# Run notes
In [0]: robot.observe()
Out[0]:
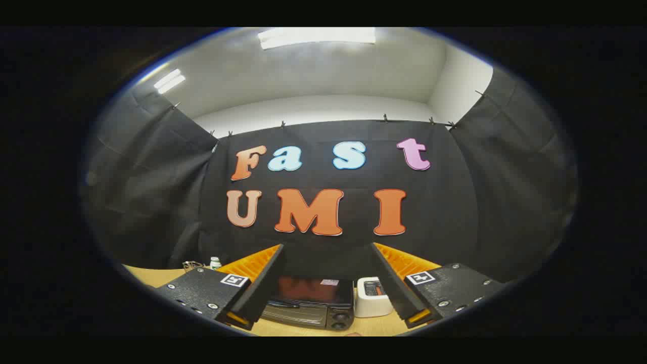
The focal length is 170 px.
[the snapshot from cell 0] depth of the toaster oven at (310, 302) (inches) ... 17
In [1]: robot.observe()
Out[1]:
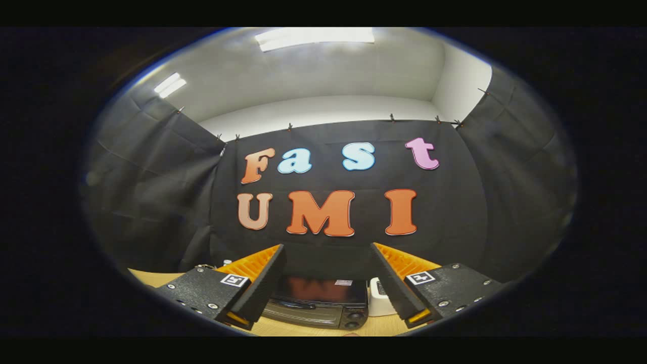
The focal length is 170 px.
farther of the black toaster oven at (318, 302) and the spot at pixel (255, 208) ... spot at pixel (255, 208)
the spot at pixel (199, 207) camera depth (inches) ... 44
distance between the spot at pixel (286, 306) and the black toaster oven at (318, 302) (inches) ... 4
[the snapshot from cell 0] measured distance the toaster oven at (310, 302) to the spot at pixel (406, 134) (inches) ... 48
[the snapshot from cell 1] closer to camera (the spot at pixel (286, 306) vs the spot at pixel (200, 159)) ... spot at pixel (286, 306)
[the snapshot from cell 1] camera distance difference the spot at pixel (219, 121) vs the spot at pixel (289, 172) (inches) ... 34
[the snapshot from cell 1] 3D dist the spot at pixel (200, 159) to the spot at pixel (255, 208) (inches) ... 31
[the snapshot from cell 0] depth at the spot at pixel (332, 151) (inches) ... 41
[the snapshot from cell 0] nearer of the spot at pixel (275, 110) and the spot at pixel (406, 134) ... spot at pixel (406, 134)
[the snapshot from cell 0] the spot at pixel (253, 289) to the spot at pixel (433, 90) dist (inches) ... 112
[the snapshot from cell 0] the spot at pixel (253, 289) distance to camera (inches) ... 3
